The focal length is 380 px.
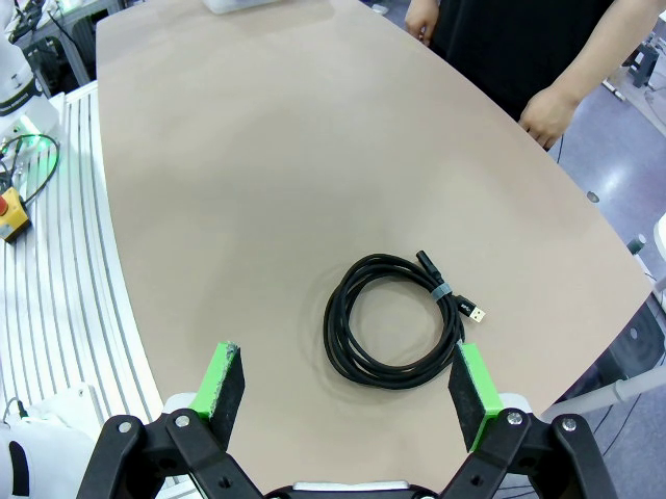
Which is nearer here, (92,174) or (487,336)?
(487,336)

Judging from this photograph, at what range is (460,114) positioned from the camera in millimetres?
526

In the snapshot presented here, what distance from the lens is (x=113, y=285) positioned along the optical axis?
52.6 cm

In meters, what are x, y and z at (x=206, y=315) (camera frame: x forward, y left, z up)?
(0.360, 0.129, -0.058)

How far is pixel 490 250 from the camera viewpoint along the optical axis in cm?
41.0

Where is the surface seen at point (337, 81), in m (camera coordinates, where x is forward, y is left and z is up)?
(0.552, -0.005, 0.280)

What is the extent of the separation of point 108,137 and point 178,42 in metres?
0.288

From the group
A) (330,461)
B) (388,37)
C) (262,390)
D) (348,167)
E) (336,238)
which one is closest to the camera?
(330,461)

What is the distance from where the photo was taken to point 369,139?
486 millimetres

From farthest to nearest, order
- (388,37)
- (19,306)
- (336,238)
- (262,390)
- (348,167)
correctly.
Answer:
(388,37)
(19,306)
(348,167)
(336,238)
(262,390)

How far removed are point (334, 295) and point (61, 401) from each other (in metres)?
0.439

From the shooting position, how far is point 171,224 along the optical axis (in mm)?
411

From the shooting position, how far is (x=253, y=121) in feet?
1.640

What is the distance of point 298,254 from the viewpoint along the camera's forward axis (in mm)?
398

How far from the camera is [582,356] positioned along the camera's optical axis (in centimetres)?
34.9

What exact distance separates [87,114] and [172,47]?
12.60 inches

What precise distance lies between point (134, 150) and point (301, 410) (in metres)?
0.419

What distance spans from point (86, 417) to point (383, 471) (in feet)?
1.334

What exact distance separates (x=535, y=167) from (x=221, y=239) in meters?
0.438

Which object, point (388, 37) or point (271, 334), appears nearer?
point (271, 334)

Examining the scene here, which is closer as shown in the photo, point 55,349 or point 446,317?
point 446,317

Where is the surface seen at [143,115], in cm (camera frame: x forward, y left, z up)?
(50.9, 30.2, 22.4)

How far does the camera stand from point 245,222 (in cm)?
41.5
